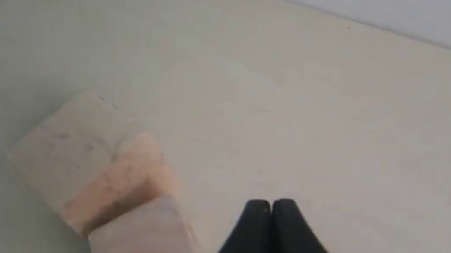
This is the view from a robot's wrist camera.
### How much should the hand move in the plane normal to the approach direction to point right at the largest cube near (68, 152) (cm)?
The gripper should go 14.0 cm left and 6.0 cm down.

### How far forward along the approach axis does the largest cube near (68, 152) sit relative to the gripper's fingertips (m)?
It's 0.174 m.

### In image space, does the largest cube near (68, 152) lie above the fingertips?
Yes.

